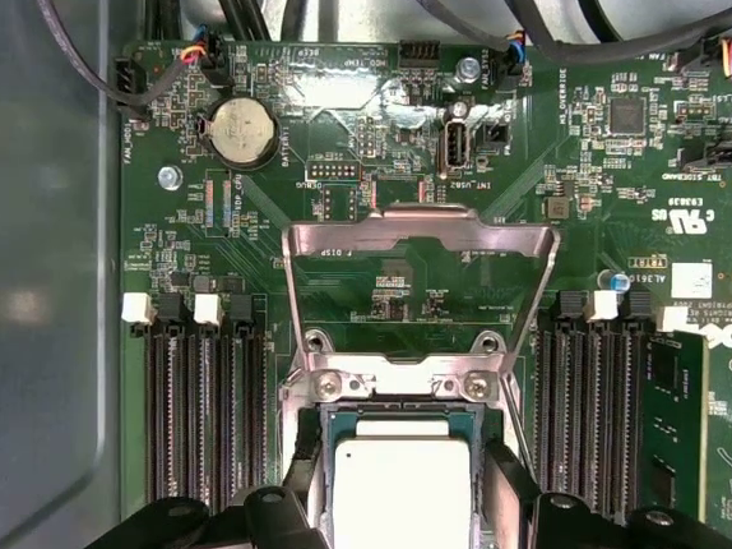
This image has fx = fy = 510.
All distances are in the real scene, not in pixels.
If I drew a straight line from the spot at pixel x=338, y=319 to the spot at pixel x=296, y=181, how long would it be?
0.046 m
what is distance between the spot at pixel x=702, y=520 and the spot at pixel x=686, y=13
0.165 m
What distance separates the spot at pixel x=495, y=266 from the spot at pixel x=573, y=143?
0.047 m
What distance is the spot at pixel x=296, y=181 from the camera at?
0.162 m
How far away does the spot at pixel x=573, y=143 sit from the point where this was shot?
0.161 m
Checking: how far is the spot at pixel x=495, y=266 from my camera right now?
0.162 m
What's the distance to the spot at pixel x=338, y=319 from the camera position?
0.162 m
